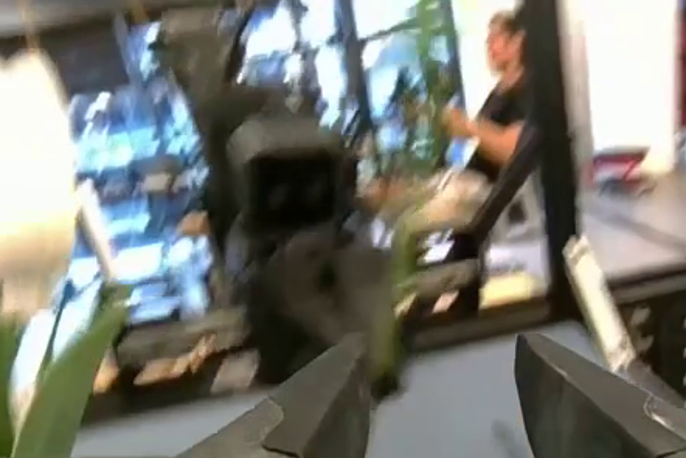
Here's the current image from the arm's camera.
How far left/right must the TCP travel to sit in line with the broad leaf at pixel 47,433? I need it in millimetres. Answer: Looks like 92 millimetres left.
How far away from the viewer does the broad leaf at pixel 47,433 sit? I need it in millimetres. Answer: That's 117 millimetres.
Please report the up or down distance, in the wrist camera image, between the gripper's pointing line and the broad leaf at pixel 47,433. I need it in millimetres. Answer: 20 millimetres down in the tool frame.
